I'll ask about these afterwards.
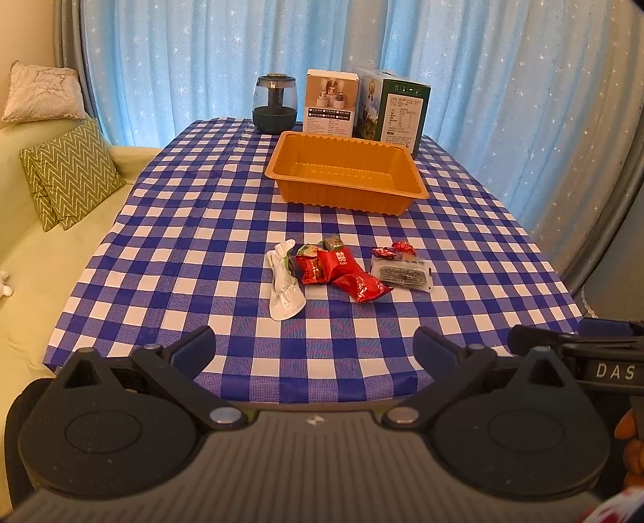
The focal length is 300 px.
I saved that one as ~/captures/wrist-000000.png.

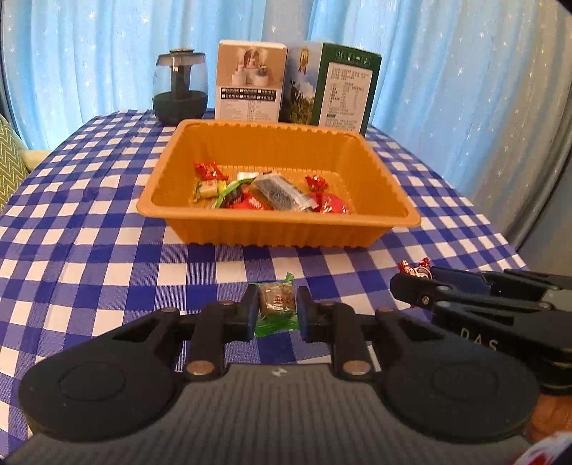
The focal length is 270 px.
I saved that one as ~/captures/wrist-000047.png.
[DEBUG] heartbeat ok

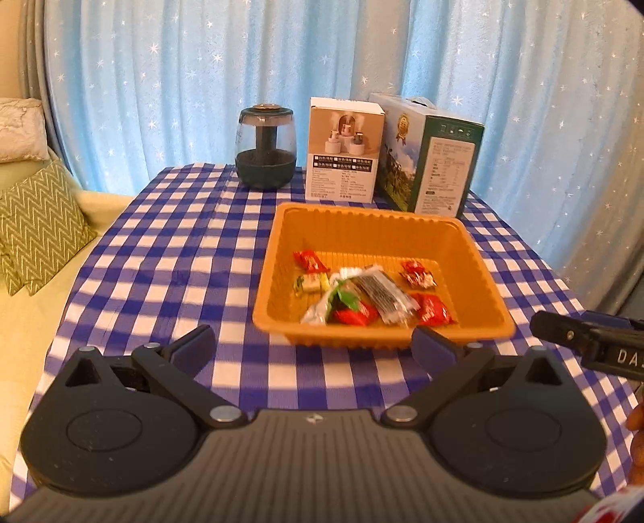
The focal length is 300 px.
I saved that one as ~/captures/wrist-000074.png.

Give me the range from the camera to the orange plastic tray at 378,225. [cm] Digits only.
41.3
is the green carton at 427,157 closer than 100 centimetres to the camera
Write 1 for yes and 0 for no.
1
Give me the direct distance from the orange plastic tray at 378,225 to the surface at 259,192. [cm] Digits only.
28.0
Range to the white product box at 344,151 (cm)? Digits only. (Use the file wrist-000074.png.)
52.1
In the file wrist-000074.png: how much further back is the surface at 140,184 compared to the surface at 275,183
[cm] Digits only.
42.3
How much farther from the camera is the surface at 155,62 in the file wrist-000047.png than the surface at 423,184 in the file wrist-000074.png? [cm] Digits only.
19.2
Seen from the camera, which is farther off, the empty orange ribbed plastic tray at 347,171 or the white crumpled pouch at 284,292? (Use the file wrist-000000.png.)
empty orange ribbed plastic tray
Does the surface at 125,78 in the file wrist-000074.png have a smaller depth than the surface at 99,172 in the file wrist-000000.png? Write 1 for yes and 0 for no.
1
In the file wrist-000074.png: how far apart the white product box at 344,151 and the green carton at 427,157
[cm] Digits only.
15.1
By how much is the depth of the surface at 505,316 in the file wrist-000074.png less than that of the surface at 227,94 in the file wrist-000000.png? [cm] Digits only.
72.9
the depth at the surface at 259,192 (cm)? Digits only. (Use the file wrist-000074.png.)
58.8
